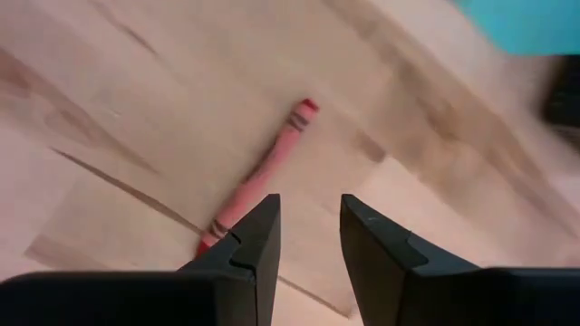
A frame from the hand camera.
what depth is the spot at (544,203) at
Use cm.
19.3cm
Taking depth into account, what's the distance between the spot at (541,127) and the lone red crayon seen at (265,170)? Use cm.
17.5cm
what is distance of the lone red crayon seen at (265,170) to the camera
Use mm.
141mm
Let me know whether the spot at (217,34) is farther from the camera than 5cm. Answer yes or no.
yes
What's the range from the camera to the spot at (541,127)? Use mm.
181mm
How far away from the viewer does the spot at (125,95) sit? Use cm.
12.1cm
